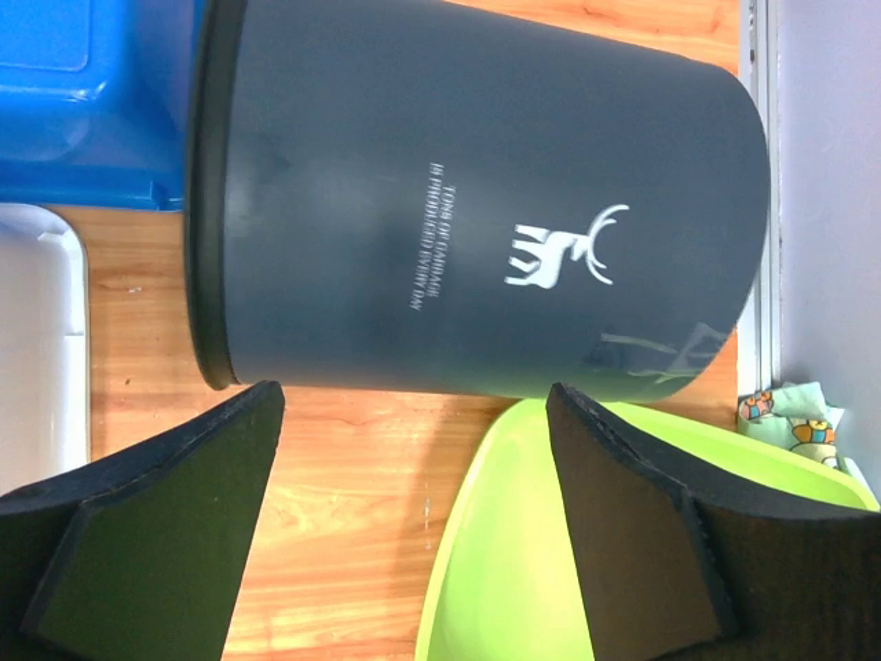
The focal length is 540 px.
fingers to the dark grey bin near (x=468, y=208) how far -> ~4.2 in
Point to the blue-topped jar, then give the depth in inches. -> blue-topped jar not found
